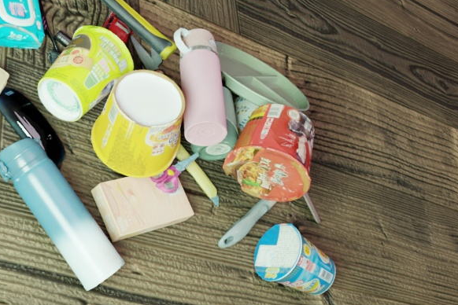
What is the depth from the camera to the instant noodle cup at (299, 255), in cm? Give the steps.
Opposite edges: (263, 234), (325, 292)
True span across the view ≈ 13.9 cm
Apparent span = √((325 - 263)² + (292 - 234)²) = 85 px
Focal length ≈ 720 px
Distance = focal length × true span / apparent span = 720 × 13.9 / 85 = 117.7 cm
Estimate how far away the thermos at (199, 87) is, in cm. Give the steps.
Opposite edges: (193, 28), (206, 146)
True span across the view ≈ 18.9 cm
Apparent span = √((206 - 193)² + (146 - 28)²) = 119 px
Distance = focal length × true span / apparent span = 720 × 18.9 / 119 = 114.4 cm
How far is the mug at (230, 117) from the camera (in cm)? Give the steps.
Opposite edges: (233, 96), (199, 158)
True span across the view ≈ 12.0 cm
Apparent span = √((233 - 199)² + (158 - 96)²) = 71 px
Distance = focal length × true span / apparent span = 720 × 12.0 / 71 = 121.7 cm
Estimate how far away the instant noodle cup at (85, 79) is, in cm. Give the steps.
Opposite edges: (117, 36), (46, 109)
True span across the view ≈ 15.3 cm
Apparent span = √((117 - 46)² + (109 - 36)²) = 102 px
Distance = focal length × true span / apparent span = 720 × 15.3 / 102 = 108.0 cm
